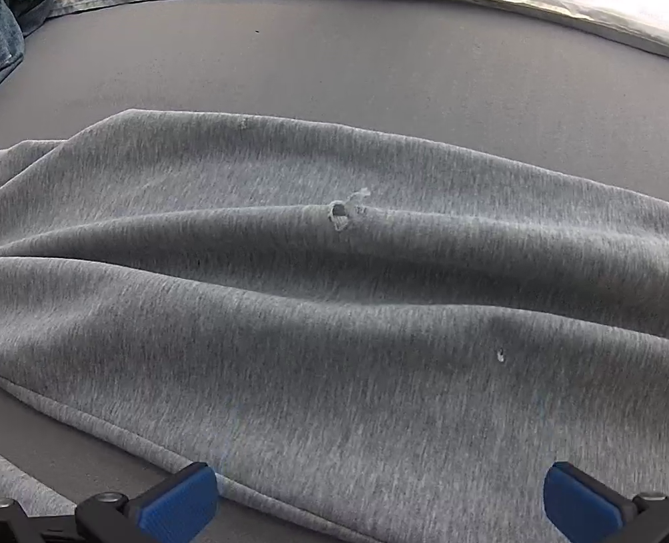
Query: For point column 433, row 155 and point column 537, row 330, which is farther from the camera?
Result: Point column 433, row 155.
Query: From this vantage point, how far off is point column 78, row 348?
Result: Roughly 18 cm.
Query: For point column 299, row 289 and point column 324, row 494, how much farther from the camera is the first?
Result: Roughly 4 cm.
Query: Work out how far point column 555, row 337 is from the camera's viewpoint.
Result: Roughly 16 cm.
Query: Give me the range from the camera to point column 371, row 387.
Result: Roughly 17 cm.
